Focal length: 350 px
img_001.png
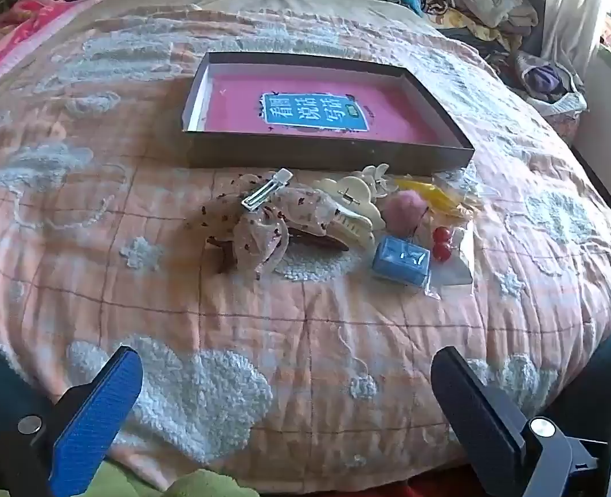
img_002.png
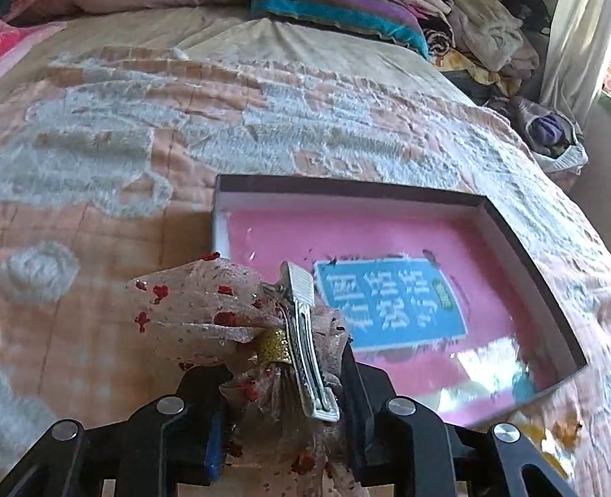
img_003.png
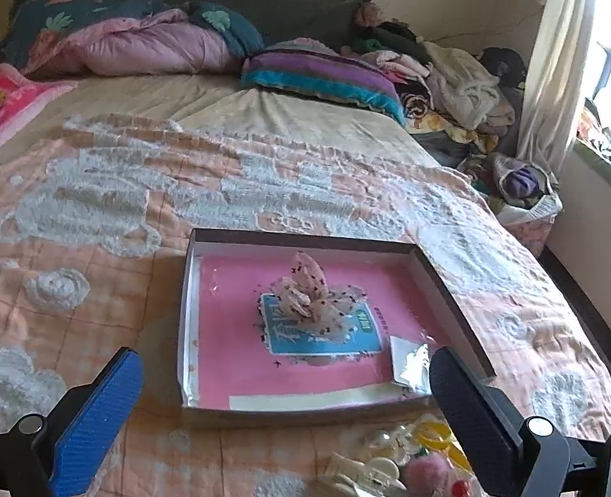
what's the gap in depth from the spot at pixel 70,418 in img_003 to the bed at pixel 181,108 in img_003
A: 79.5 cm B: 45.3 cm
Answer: A
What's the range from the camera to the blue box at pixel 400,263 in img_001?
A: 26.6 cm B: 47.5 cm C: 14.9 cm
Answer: A
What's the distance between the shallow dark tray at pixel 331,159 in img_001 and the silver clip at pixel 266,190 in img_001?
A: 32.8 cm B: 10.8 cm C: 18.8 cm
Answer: B
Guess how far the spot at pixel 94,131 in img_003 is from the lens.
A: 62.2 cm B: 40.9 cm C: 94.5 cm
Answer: A
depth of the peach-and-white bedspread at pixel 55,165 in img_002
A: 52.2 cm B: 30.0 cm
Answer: B
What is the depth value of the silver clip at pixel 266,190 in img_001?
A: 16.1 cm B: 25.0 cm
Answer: B
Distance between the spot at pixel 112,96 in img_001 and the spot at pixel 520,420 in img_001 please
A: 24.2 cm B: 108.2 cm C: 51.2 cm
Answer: C
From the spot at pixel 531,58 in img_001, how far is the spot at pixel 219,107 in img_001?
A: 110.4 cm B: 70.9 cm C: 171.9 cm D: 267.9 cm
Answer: C
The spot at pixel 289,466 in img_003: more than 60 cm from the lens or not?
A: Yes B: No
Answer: B
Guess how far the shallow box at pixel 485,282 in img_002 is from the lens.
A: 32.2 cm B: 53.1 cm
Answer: A
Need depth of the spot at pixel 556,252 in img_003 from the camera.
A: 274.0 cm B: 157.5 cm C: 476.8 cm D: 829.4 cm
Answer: B
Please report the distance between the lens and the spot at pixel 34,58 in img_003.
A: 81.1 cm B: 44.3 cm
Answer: A
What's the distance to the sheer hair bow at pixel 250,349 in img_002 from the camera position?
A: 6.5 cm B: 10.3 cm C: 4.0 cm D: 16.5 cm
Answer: B
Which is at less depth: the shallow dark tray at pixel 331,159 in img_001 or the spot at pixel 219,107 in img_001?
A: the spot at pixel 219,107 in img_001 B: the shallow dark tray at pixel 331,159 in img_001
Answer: B
